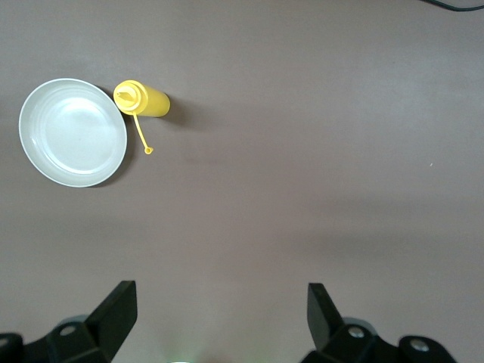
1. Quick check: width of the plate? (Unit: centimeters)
20
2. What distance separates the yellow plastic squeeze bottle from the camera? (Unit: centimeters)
40
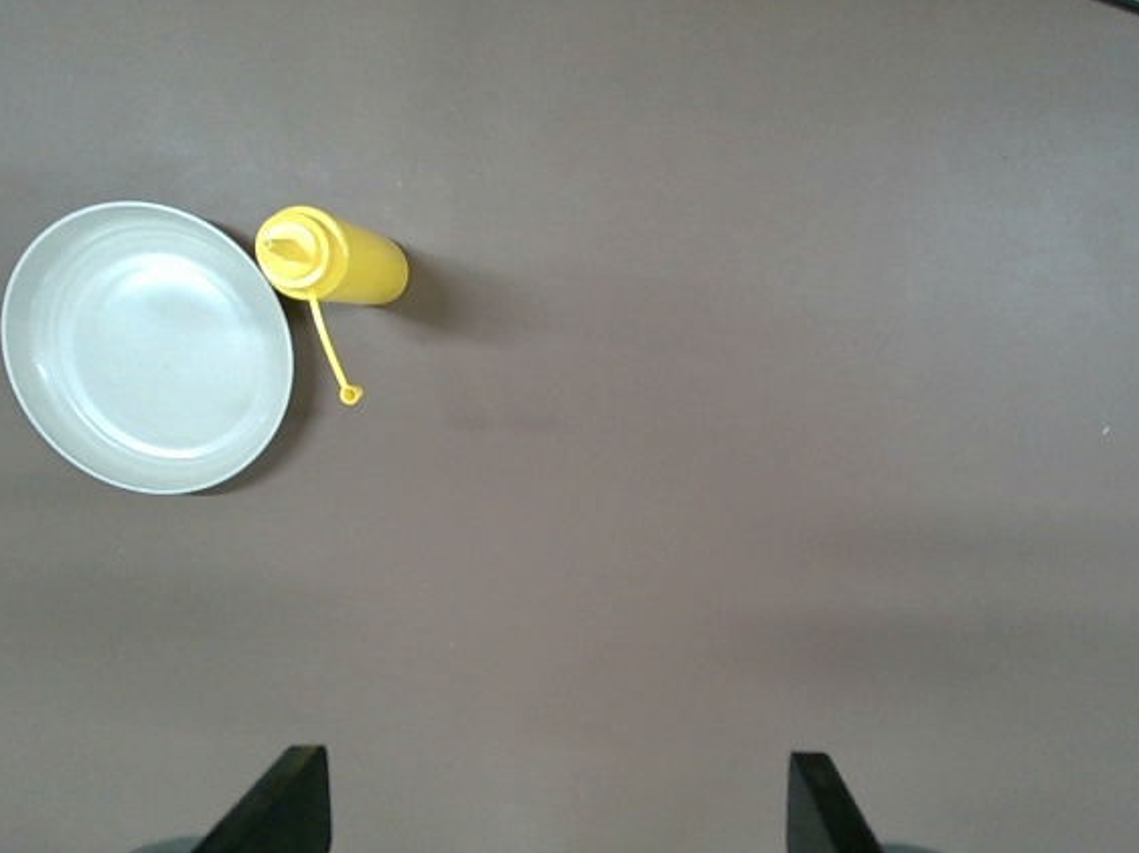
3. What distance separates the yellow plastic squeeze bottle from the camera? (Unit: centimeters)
40
